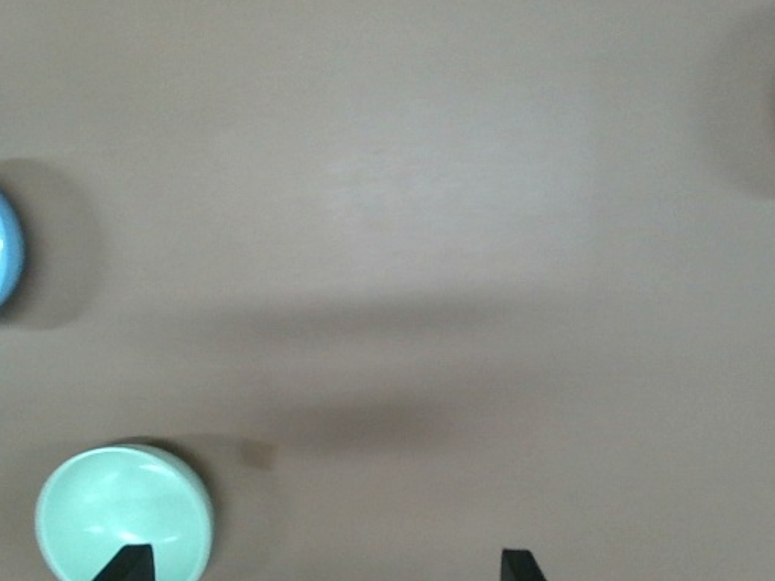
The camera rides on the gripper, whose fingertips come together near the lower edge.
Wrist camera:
The side-to-side move that centers the gripper on the green bowl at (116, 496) is nineteen centimetres to the left.
Only counting the approach direction, the green bowl is forward of the fingertip plane by thirty centimetres.
